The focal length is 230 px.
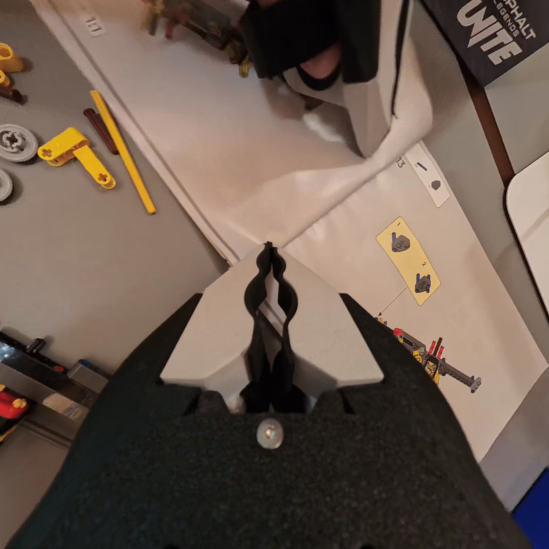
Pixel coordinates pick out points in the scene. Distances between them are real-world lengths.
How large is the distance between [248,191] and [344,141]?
0.268 feet

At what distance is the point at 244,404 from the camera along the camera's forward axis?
151 millimetres

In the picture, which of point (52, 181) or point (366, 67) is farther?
point (52, 181)

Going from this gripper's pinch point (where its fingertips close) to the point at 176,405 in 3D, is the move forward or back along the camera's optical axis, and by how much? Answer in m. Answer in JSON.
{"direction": "back", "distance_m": 0.094}

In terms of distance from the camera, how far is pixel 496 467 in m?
0.219

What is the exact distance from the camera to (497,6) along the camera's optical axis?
0.172 m

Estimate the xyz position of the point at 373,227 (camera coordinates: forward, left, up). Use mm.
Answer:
(178, -76, 37)

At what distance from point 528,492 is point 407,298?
25.2 cm

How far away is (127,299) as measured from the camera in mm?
135

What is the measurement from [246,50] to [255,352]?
185 mm

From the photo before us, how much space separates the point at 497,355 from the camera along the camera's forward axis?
216 millimetres

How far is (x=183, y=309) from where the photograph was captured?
0.287 feet

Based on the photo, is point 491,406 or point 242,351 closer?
point 242,351

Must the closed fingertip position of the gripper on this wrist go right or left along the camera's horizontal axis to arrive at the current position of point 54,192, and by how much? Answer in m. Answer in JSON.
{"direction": "left", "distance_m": 0.119}

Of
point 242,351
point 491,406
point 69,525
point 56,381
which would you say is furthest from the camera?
point 491,406

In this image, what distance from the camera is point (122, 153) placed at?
0.427 feet

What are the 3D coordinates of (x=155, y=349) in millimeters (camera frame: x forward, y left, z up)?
(72, 37, -24)

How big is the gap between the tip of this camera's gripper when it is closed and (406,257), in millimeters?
113

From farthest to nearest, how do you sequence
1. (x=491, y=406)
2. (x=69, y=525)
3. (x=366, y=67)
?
(x=491, y=406), (x=366, y=67), (x=69, y=525)

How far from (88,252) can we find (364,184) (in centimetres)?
18.8

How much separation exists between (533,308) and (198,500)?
0.340m

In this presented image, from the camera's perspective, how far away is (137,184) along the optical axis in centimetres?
13.2

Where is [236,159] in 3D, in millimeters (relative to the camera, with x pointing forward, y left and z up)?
(147, 25, 73)

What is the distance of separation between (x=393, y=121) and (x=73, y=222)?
223mm

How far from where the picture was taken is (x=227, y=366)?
6.7 cm

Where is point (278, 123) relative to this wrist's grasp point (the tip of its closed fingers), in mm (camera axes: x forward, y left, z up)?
(3, -4, 86)

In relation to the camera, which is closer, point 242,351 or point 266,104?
point 242,351
